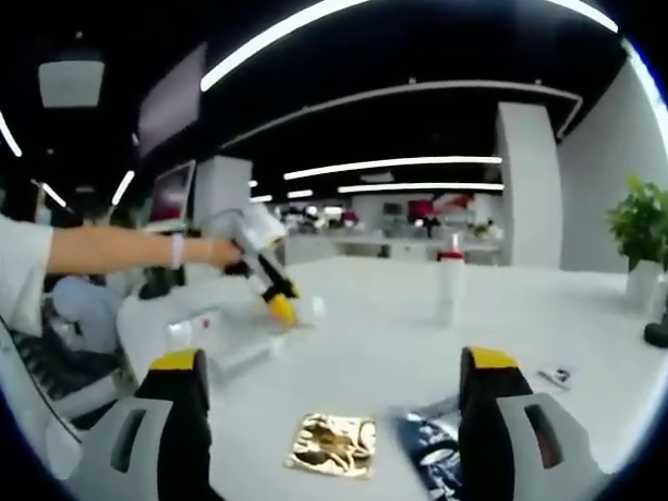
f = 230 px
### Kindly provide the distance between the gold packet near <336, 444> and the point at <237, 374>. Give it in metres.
0.144 metres

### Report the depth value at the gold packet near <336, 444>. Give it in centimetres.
12.8 centimetres

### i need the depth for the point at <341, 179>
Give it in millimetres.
4873 millimetres

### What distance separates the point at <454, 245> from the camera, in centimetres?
35.1 centimetres

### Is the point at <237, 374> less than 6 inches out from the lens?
no

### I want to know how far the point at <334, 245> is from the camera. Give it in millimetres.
3094 millimetres

